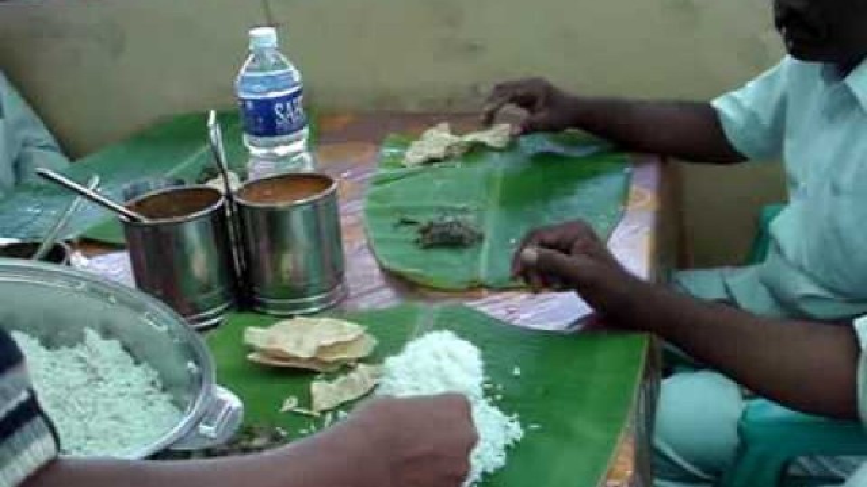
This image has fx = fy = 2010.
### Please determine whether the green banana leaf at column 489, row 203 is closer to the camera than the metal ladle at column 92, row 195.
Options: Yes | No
No

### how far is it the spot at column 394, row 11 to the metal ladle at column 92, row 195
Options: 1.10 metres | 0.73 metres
1.10 metres

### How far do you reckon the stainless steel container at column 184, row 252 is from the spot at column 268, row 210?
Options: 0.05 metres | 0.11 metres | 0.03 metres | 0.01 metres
0.11 metres

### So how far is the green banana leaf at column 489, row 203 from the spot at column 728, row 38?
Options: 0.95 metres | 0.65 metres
0.65 metres

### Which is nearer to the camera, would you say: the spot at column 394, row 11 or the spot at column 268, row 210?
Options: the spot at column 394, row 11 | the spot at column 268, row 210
the spot at column 268, row 210

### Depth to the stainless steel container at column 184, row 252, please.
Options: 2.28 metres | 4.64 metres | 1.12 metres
2.28 metres

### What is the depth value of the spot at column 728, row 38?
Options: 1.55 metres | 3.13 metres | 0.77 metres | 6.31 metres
3.13 metres

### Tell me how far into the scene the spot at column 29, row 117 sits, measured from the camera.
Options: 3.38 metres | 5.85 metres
3.38 metres

